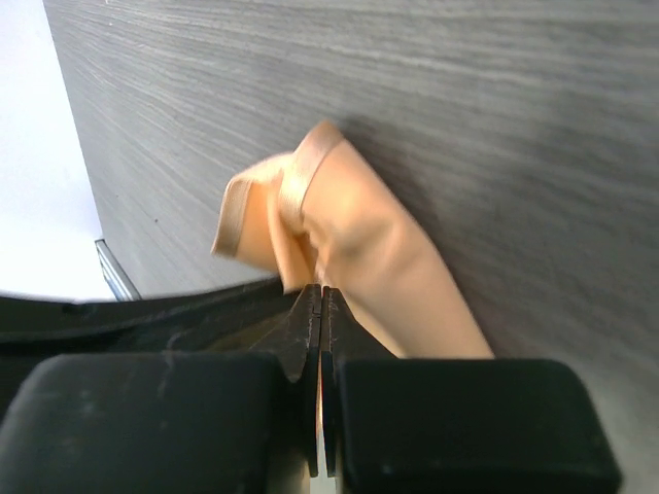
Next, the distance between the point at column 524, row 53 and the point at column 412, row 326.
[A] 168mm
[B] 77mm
B

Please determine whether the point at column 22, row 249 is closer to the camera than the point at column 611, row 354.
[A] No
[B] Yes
A

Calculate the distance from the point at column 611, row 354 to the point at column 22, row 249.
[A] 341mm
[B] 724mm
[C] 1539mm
B

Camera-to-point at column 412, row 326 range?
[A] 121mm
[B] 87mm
A

